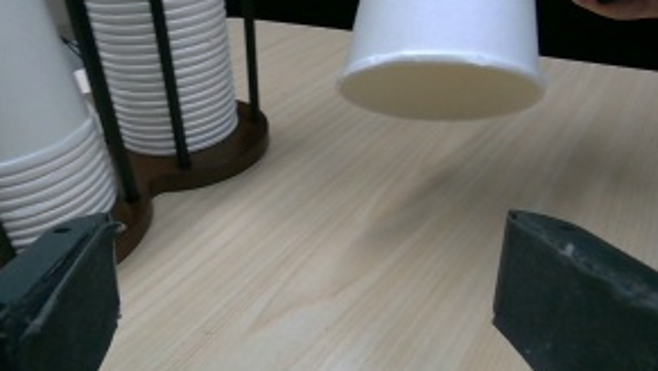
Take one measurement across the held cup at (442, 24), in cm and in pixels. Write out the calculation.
Actual span ≈ 6.5 cm
Endpoints: (353, 24), (537, 24)
Span in pixels = 537 − 353 = 184 px
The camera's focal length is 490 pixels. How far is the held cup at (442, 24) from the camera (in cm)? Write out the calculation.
Distance from the camera = focal length × actual span ÷ span in pixels = 490 × 6.5 ÷ 184 = 17.3 cm
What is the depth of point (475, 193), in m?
0.252
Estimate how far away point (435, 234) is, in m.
0.227
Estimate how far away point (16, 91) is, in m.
0.186
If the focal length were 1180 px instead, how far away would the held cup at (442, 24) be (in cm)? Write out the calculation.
Distance from the camera = focal length × actual span ÷ span in pixels = 1180 × 6.5 ÷ 184 = 41.7 cm
